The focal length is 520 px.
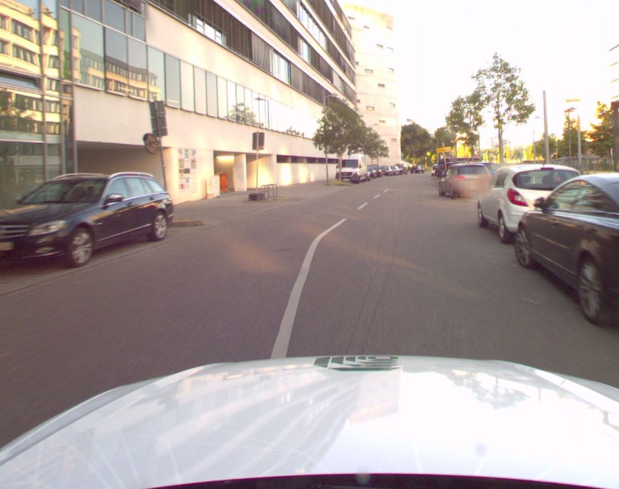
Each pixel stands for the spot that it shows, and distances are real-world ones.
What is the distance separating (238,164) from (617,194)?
27860 mm

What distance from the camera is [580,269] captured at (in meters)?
5.10

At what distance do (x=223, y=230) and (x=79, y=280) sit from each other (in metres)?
5.41

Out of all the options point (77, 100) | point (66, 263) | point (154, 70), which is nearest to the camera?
point (66, 263)

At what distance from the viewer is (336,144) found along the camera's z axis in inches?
1522

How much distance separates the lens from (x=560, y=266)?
568 centimetres

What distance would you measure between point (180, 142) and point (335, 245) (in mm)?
14719

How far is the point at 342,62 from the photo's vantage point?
66.8 meters

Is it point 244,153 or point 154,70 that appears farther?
point 244,153

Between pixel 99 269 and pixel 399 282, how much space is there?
16.0 ft

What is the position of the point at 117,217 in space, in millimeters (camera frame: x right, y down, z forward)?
(-3400, -532, 9592)

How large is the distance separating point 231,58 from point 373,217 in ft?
56.2

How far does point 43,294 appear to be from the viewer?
7.04 m

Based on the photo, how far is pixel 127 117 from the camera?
1869 cm

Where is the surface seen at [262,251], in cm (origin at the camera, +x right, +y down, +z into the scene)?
(-84, 8, 982)

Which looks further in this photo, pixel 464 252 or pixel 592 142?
pixel 592 142

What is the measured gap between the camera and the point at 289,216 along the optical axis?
1605cm

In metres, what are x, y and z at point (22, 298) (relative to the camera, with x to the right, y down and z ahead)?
(-3.50, 0.62, 6.86)

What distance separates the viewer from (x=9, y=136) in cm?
1374

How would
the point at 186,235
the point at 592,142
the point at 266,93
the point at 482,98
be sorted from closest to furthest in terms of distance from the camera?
the point at 186,235 → the point at 482,98 → the point at 266,93 → the point at 592,142

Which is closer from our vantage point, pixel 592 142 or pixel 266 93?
pixel 266 93

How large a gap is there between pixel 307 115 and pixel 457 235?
37.5 metres

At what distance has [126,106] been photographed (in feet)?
60.9
